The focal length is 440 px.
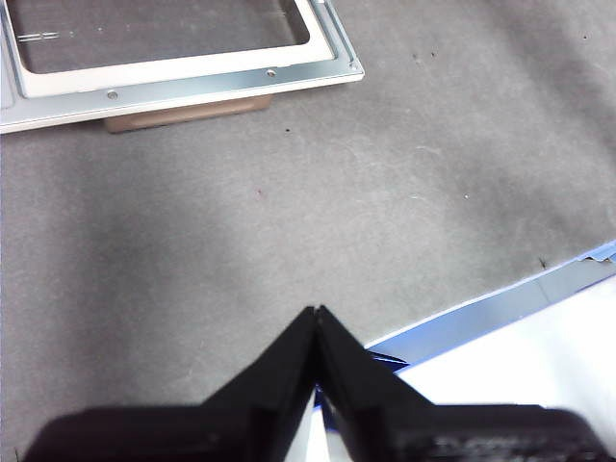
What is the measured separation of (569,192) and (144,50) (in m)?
0.436

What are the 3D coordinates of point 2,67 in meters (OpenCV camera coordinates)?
(-0.208, -0.109, 0.290)

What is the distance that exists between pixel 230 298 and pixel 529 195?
31.6 centimetres

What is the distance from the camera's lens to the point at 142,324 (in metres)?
0.304

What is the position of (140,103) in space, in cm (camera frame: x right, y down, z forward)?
(-12.3, -9.0, 30.9)

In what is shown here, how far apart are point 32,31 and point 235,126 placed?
0.580 ft

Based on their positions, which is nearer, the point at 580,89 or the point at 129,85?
the point at 129,85

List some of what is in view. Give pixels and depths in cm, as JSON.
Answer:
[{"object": "lowered door", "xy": [192, 83], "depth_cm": 32.8}, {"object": "table", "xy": [385, 211], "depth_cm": 39.0}]

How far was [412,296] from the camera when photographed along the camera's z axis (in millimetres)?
369

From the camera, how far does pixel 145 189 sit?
0.336m

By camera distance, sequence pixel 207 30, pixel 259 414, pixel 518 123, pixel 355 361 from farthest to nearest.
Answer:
pixel 518 123 → pixel 207 30 → pixel 355 361 → pixel 259 414

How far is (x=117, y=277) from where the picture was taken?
0.310 metres

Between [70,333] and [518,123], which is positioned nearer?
[70,333]

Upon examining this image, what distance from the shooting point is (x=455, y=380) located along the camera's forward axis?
14.17 inches

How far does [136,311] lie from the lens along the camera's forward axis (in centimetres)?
30.6

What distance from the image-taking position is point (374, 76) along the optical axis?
1.442ft

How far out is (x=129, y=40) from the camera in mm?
375

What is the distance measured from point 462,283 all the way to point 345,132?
0.569 feet
